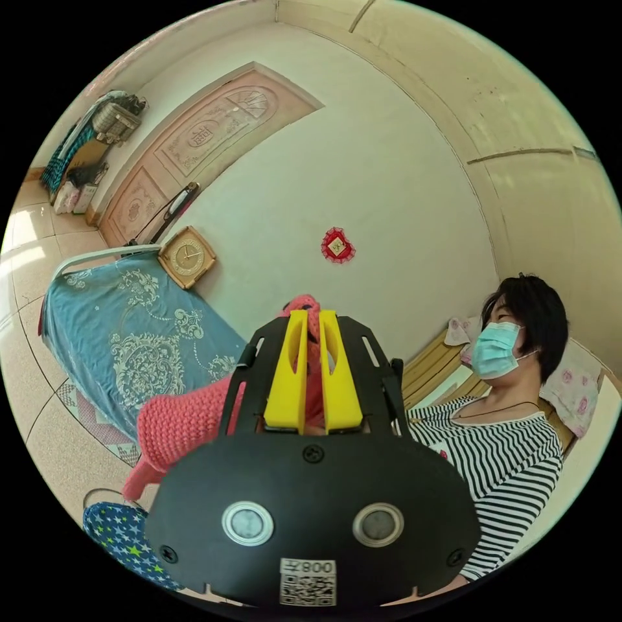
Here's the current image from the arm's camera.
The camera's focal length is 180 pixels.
**Checking: how far is the point at (218, 365) from my camera right now? Tell me briefly.**
Approximately 1.01 meters.

**Depth estimate for the point at (382, 290), please. Tell me briefly.**
Roughly 1.61 meters.

**Along the viewing direction, how far away is the point at (398, 198)? Tell me briefly.**
I'd estimate 1.32 meters.

